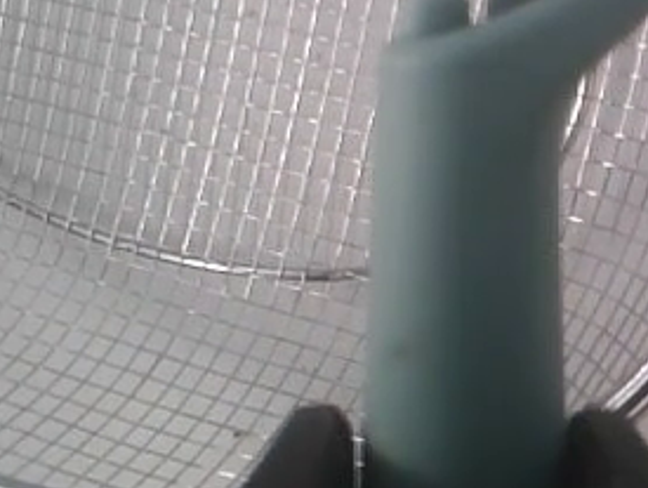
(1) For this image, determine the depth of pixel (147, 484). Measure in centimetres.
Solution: 29.6
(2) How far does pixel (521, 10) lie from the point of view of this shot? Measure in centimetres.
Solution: 10.4
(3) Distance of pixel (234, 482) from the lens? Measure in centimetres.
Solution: 28.3
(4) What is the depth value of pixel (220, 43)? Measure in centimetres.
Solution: 27.9
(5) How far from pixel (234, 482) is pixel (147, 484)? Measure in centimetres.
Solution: 2.6
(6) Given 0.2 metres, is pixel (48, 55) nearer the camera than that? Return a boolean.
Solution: False
